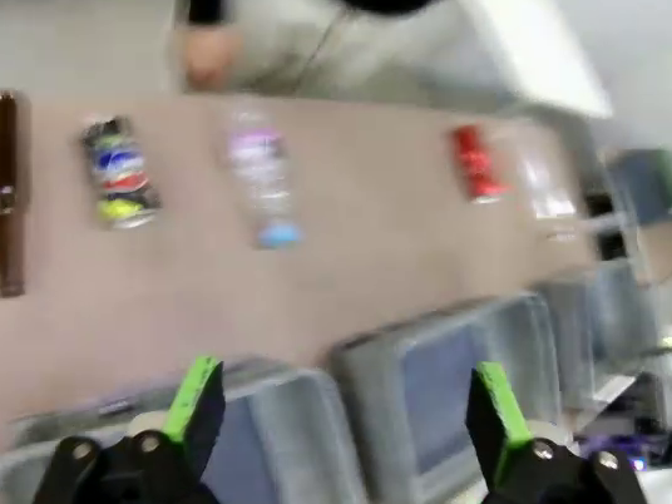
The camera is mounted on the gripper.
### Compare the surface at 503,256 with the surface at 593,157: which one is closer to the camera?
The surface at 503,256, I think.

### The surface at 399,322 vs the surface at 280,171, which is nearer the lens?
Closer: the surface at 280,171

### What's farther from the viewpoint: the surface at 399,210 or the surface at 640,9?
The surface at 640,9 sits farther back.

